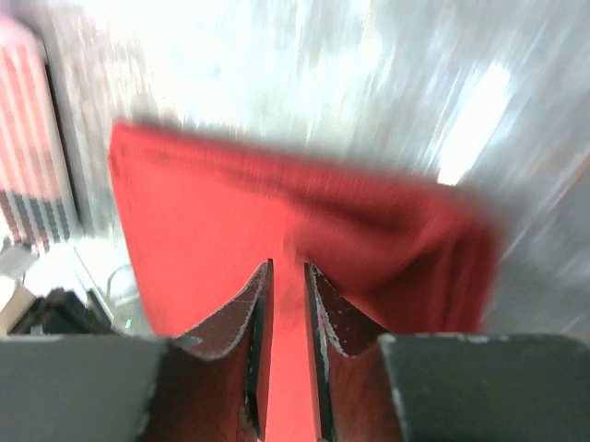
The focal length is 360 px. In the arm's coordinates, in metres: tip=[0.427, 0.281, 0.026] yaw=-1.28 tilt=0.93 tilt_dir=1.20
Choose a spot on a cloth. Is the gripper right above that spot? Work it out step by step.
Cloth: pixel (209, 207)
Where the gripper would land: (300, 266)
Gap right in the picture ~ -0.068 m
Gap up in the picture ~ 0.011 m
Picture right, in the arm's axes = (cos(yaw), sin(yaw)) = (cos(-1.28), sin(-1.28)) = (0.287, -0.958)
Picture up, in the arm's axes = (-sin(yaw), cos(yaw)) = (0.958, 0.287)
Move = gap right * picture right + gap up * picture up = -0.068 * (0.287, -0.958) + 0.011 * (0.958, 0.287) = (-0.009, 0.068) m
New position = tip + move = (0.427, 0.281) + (-0.009, 0.068) = (0.418, 0.349) m
Distance to move = sqrt((-0.009)**2 + 0.068**2) = 0.069 m
Lined up (within 0.02 m)? 0.069 >= 0.02, so no
